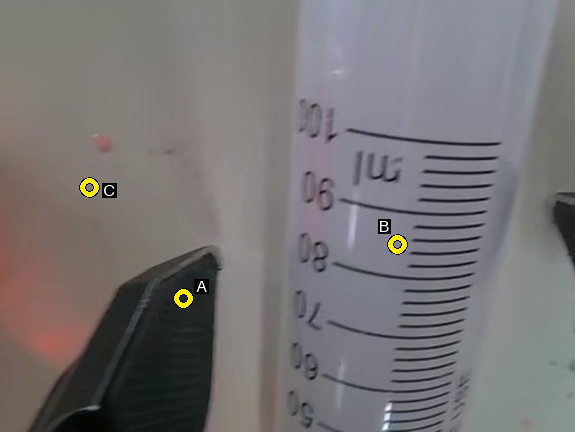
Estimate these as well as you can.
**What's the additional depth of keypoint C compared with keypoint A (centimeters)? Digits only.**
2.1

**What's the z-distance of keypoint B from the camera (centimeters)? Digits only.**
7.5

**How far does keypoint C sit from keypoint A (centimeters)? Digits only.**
3.7

